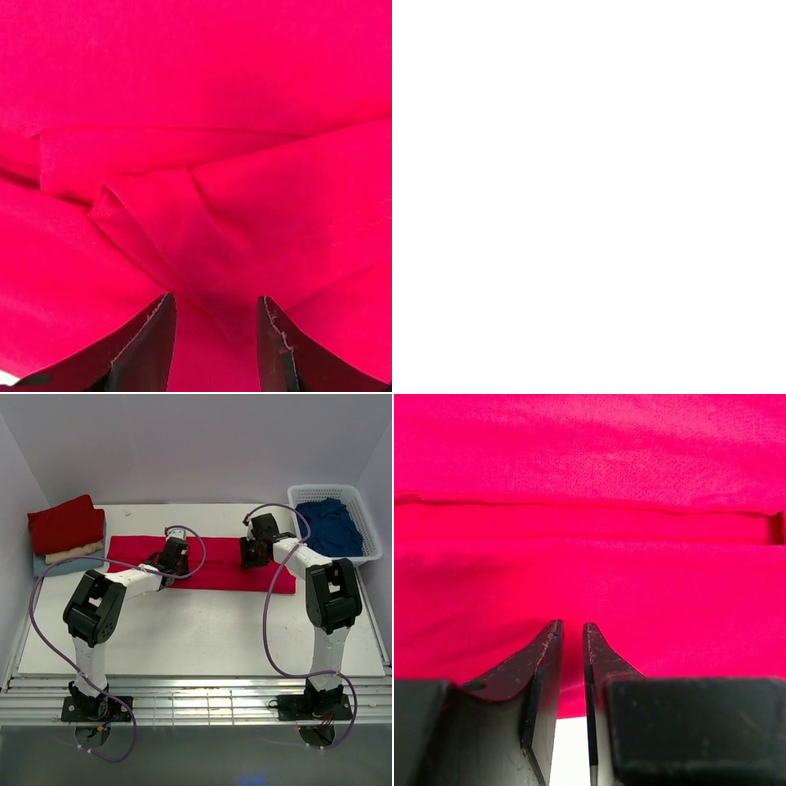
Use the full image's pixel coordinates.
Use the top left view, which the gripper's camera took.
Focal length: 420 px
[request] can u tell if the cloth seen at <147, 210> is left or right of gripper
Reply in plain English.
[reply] To line up with the cloth seen at <147, 210>, the gripper must shift left.
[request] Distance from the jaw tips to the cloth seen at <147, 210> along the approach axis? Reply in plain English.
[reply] The approach-axis offset between the TCP and the cloth seen at <147, 210> is 1.0 inches.
